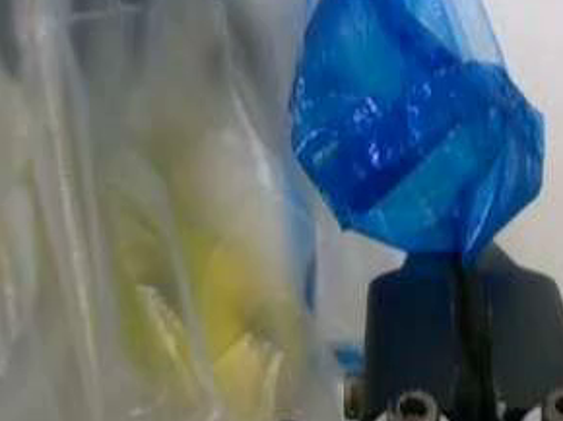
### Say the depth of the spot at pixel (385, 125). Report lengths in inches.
About 4.9 inches.

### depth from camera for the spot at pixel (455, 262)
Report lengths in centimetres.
About 12.2 centimetres.

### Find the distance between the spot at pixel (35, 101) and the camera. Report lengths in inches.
About 10.5 inches.

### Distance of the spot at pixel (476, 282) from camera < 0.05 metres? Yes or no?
No.

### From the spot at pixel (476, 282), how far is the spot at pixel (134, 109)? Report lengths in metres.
About 0.197 metres.

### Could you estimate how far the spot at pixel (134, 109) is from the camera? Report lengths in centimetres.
About 28.2 centimetres.

